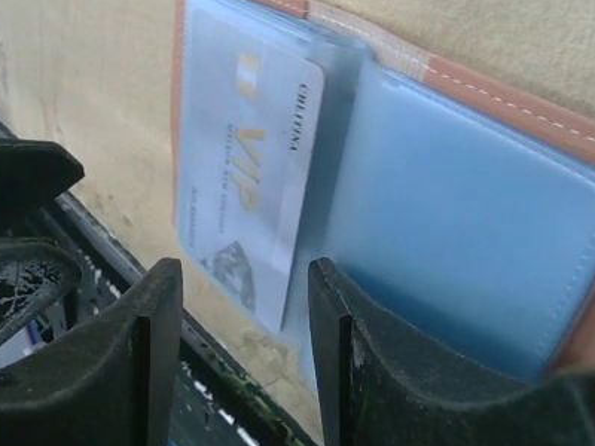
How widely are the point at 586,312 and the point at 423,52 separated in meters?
0.060

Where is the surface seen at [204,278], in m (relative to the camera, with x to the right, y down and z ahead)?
(-0.038, 0.022, 0.234)

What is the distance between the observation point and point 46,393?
6.4 cm

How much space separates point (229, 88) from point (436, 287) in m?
0.078

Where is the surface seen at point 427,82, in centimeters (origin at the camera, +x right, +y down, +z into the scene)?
(2.7, -2.9, 12.4)

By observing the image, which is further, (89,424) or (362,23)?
(362,23)

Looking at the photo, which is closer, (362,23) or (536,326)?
(536,326)

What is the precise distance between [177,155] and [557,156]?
0.429 ft

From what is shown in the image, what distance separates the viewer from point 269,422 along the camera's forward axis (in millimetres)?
230

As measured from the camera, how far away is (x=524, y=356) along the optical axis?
114mm

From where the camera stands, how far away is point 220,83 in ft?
0.538

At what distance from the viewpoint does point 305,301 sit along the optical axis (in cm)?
16.4

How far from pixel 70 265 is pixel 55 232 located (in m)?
0.269

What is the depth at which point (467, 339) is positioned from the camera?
0.123 meters

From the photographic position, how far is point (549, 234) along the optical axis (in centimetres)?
10.3

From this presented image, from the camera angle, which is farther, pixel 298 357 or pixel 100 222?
pixel 100 222

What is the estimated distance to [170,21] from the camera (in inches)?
7.98
